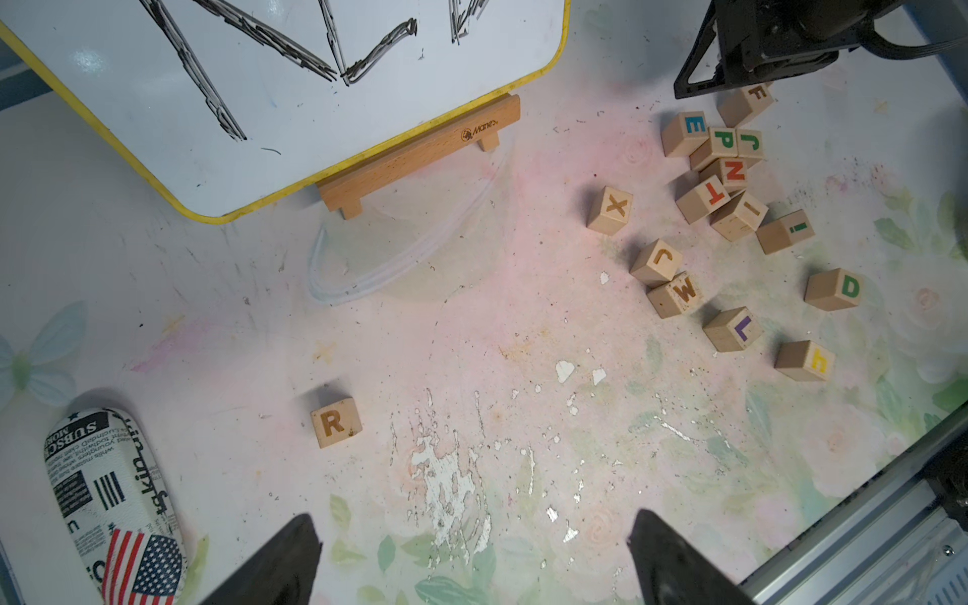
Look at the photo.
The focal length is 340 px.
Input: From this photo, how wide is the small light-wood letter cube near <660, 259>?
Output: 3.7 cm
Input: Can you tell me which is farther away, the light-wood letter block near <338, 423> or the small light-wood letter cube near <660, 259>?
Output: the small light-wood letter cube
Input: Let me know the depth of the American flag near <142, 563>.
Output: 25.2 cm
